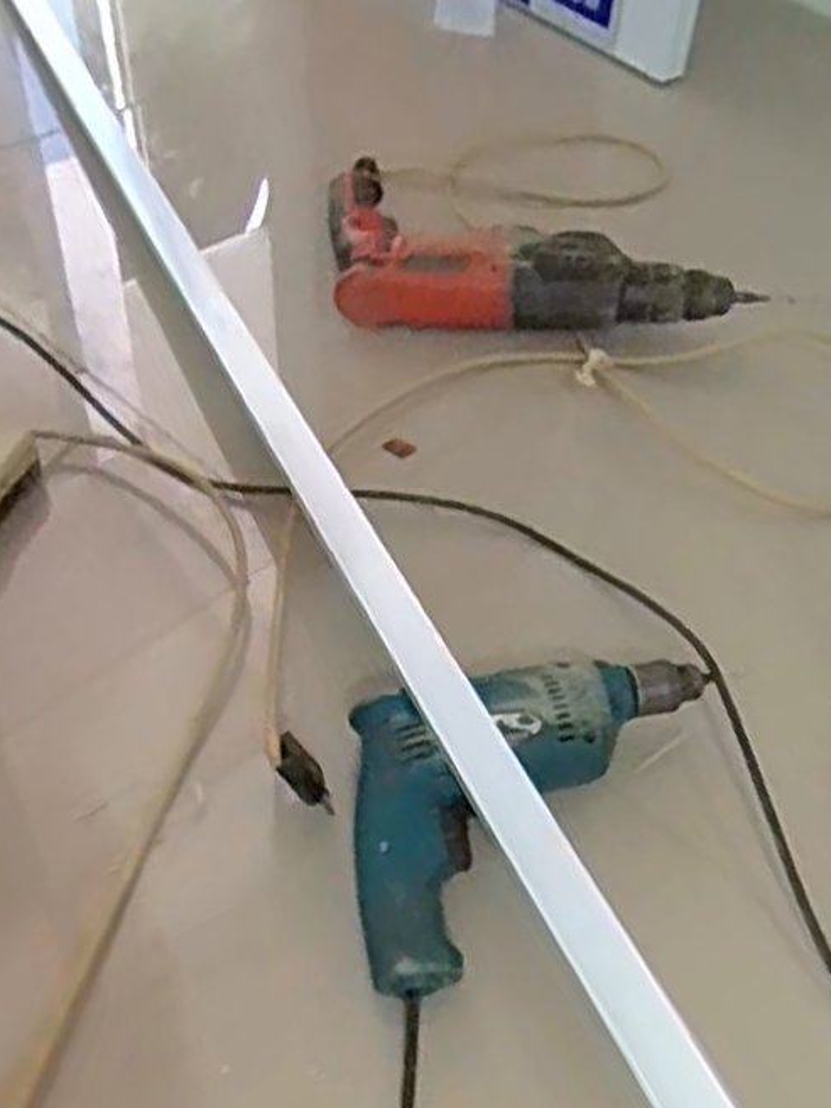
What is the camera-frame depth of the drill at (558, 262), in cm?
104.8
